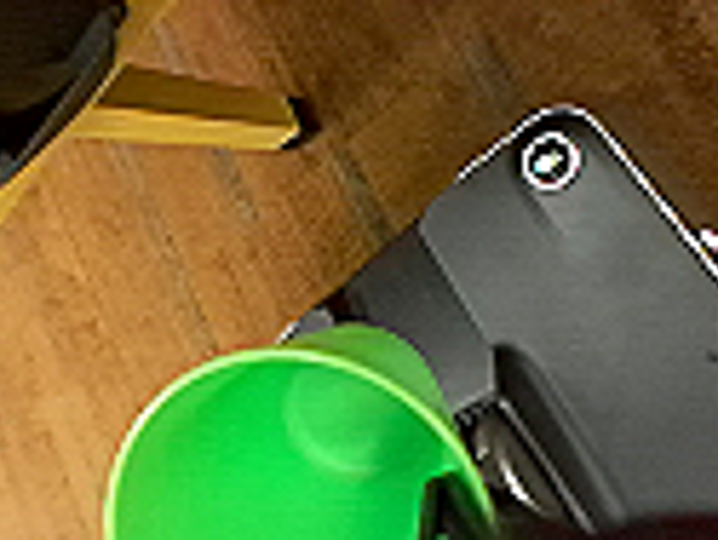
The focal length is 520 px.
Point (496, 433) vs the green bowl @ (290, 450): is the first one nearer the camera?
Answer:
No
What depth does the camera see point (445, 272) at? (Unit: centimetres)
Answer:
About 59.1 centimetres
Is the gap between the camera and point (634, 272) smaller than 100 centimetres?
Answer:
Yes
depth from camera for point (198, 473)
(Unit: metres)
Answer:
About 0.155 metres
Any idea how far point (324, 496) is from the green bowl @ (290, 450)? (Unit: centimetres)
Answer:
About 1.9 centimetres
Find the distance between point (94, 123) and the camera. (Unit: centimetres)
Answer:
About 71.8 centimetres
